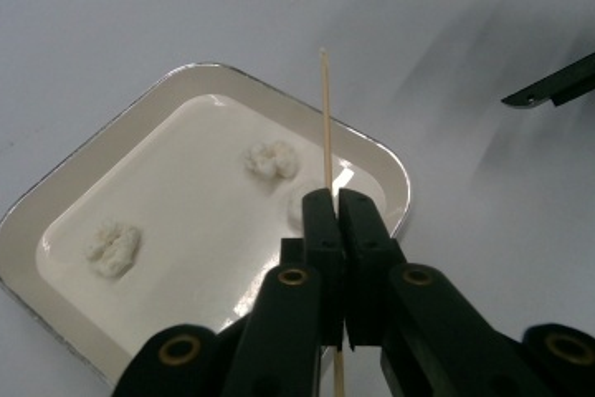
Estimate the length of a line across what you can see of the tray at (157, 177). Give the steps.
Real span ≈ 15.2 cm
Edge pixels: (49, 327), (307, 106)
Span in the image = √((307 − 49)² + (327 − 106)²) = 340 px
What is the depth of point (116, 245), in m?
0.16
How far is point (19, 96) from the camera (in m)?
0.22
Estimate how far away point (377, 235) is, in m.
0.08
